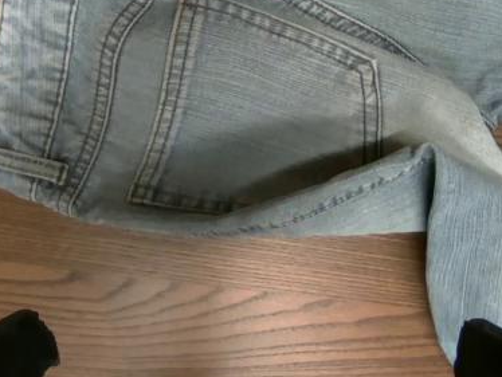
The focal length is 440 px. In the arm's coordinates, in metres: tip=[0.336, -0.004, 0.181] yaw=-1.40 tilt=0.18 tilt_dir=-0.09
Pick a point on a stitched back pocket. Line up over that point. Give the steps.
Stitched back pocket: pixel (270, 114)
Going straight down, the gripper lands at: (237, 152)
Error right in the image: about 0.020 m
Error up in the image: about 0.024 m
Image right, in the arm's axes = (cos(yaw), sin(yaw)) = (cos(-1.40), sin(-1.40)) = (0.170, -0.985)
Image up, in the arm's axes = (-sin(yaw), cos(yaw)) = (0.985, 0.170)
Move = error right * image right + error up * image up = 0.020 * (0.170, -0.985) + 0.024 * (0.985, 0.170) = (0.027, -0.016) m
Target = tip + move = (0.336, -0.004) + (0.027, -0.016) = (0.363, -0.020) m
Length of the move = sqrt(0.027^2 + (-0.016)^2) = 0.031 m
Lined up already (within 0.02 m)? 0.031 >= 0.02, so no
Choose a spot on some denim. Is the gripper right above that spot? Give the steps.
Denim: pixel (255, 86)
Going straight down, the gripper lands at: (237, 152)
Error right in the image: about 0.011 m
Error up in the image: about 0.042 m
Image right, in the arm's axes = (cos(yaw), sin(yaw)) = (cos(-1.40), sin(-1.40)) = (0.170, -0.985)
Image up, in the arm's axes = (-sin(yaw), cos(yaw)) = (0.985, 0.170)
Move = error right * image right + error up * image up = 0.011 * (0.170, -0.985) + 0.042 * (0.985, 0.170) = (0.043, -0.004) m
Target = tip + move = (0.336, -0.004) + (0.043, -0.004) = (0.379, -0.008) m
Length of the move = sqrt(0.043^2 + (-0.004)^2) = 0.043 m
Lined up (within 0.02 m)? 0.043 >= 0.02, so no
